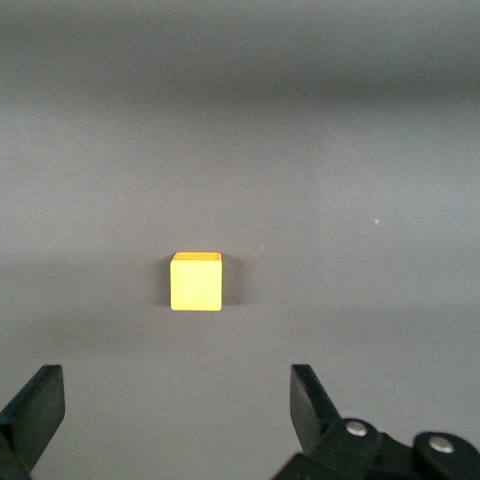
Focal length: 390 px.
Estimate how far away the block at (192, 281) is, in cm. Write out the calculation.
Physical size ≈ 5.0 cm
Opposite edges: (170, 281), (221, 281)
Apparent size = 221 − 170 = 51 px
Depth = focal length × physical size ÷ apparent size = 390 × 5.0 ÷ 51 = 38.2 cm
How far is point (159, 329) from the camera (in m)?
0.44
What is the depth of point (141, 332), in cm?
44.2
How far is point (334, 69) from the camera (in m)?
0.39
